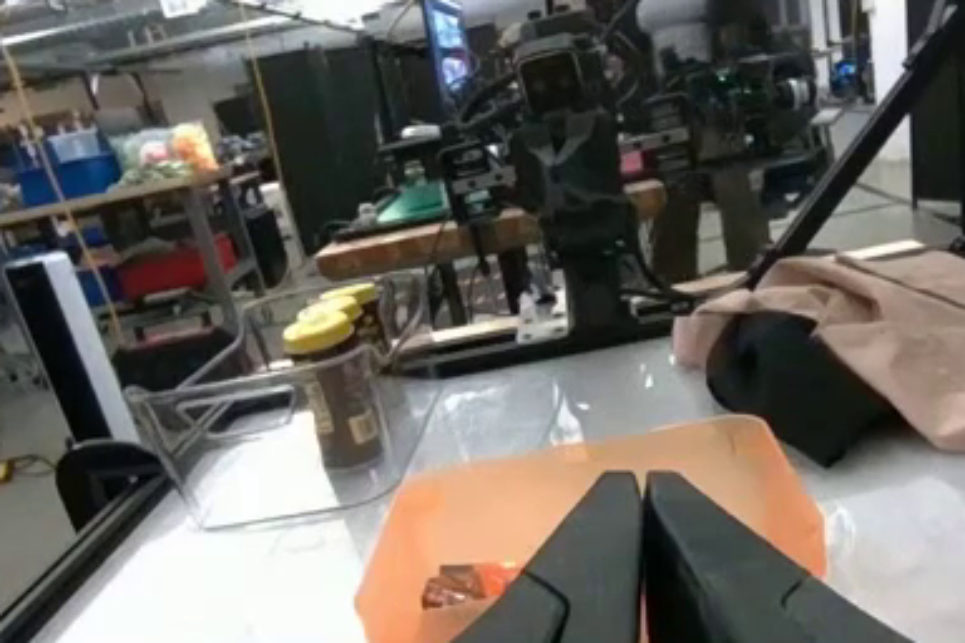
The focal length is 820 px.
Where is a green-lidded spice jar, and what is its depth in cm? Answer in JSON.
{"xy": [322, 340], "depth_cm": 57.4}
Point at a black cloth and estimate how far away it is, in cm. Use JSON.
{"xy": [780, 380], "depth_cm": 51.8}
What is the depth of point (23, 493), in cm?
319.2
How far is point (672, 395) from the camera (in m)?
0.620
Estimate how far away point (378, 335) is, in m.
0.652
